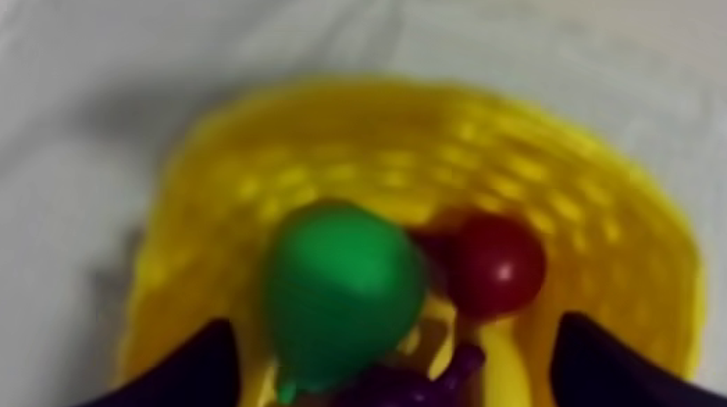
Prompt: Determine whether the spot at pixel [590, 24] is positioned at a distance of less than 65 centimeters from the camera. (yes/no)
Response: Yes

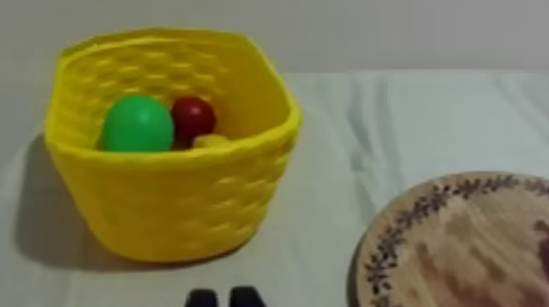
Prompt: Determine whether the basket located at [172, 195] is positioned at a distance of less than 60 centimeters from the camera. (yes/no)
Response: Yes

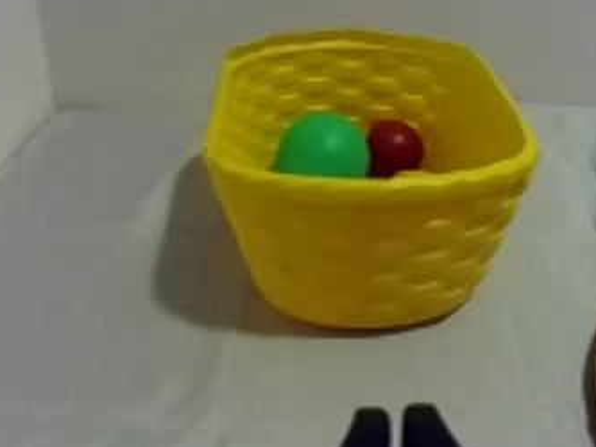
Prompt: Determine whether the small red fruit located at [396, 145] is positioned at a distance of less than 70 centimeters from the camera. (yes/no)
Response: Yes

